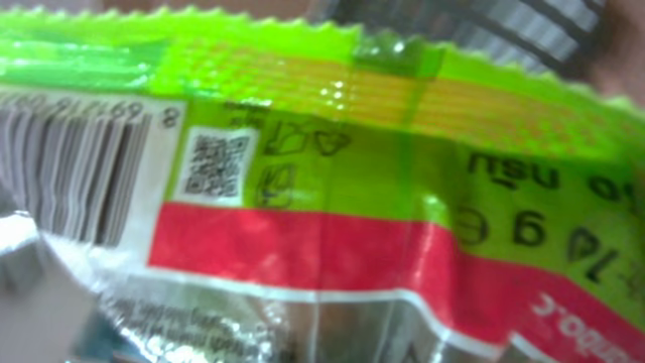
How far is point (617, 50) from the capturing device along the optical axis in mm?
304

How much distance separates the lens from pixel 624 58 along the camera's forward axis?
29.6cm

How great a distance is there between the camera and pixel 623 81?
29.1 centimetres

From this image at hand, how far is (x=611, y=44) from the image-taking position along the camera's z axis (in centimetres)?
31.1

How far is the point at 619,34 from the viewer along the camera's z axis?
308 mm
